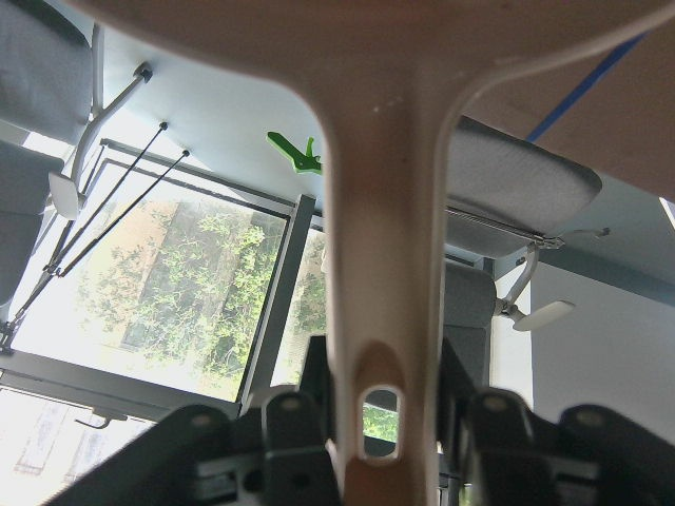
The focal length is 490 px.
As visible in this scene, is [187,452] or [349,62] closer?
[187,452]

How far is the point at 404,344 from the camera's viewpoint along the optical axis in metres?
0.131

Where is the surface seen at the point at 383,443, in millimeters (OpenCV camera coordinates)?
(14, 66, 168)

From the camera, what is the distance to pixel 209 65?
130mm

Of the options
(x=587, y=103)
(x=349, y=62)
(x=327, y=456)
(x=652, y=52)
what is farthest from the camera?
(x=587, y=103)

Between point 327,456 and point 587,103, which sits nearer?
point 327,456

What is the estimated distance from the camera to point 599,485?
98 millimetres

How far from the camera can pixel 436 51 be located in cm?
12.8

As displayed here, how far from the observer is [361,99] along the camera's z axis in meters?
0.127

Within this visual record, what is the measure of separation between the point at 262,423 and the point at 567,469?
6.4 centimetres

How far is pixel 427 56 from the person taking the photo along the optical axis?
0.419 ft

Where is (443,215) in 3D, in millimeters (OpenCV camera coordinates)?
(28, -10, 133)

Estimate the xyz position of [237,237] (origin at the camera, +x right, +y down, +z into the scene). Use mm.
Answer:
(-389, -53, 1821)

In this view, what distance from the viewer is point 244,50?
129mm

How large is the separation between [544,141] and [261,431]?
1.392 feet

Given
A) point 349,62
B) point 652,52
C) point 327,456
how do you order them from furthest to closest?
point 652,52 > point 349,62 > point 327,456

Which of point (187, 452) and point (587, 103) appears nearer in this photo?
point (187, 452)

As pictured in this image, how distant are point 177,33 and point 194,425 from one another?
0.097 meters

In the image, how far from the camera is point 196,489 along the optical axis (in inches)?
3.83

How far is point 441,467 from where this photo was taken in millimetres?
145

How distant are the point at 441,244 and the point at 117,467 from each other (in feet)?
0.300

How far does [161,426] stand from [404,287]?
6.7 cm

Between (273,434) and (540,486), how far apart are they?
4.8 centimetres
